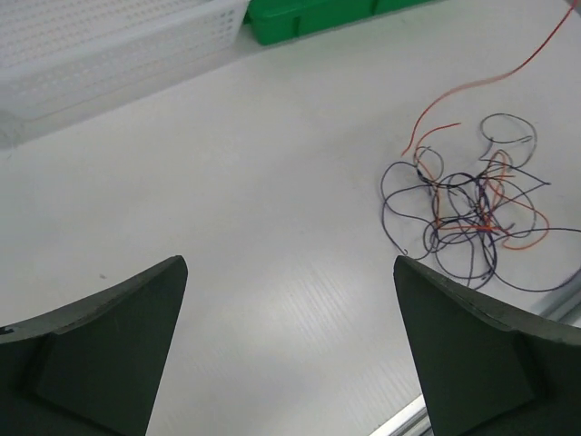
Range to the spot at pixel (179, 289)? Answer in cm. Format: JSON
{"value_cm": 14.2}
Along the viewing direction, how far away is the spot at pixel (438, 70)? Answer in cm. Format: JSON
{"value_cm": 50.3}
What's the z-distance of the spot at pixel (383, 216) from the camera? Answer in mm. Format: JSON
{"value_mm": 420}
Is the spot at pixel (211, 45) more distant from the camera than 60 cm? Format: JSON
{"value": false}
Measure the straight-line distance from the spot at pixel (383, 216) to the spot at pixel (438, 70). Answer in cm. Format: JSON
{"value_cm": 24.8}
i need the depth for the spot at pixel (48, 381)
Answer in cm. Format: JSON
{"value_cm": 6.8}
